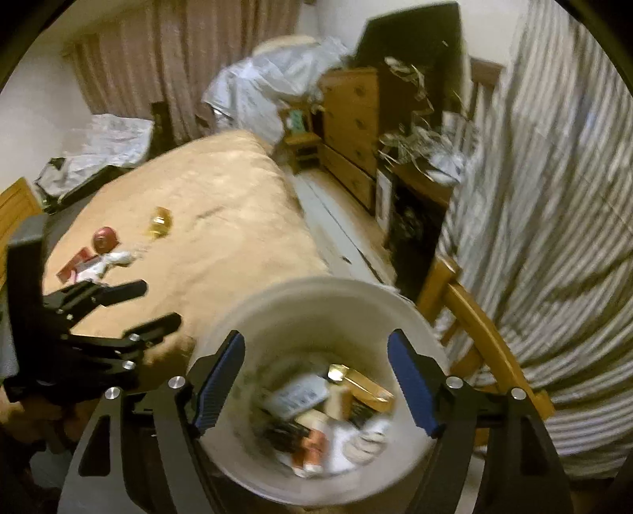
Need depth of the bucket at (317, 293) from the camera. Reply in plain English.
Estimated at 28.6 centimeters.
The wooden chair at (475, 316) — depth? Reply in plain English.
24.3 centimeters or so.
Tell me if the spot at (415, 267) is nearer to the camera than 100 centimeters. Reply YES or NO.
YES
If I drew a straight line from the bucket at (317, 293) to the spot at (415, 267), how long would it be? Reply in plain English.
Looks like 58.4 centimeters.
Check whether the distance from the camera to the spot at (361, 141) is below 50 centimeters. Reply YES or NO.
NO
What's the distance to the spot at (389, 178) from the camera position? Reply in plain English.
It's about 102.0 centimeters away.
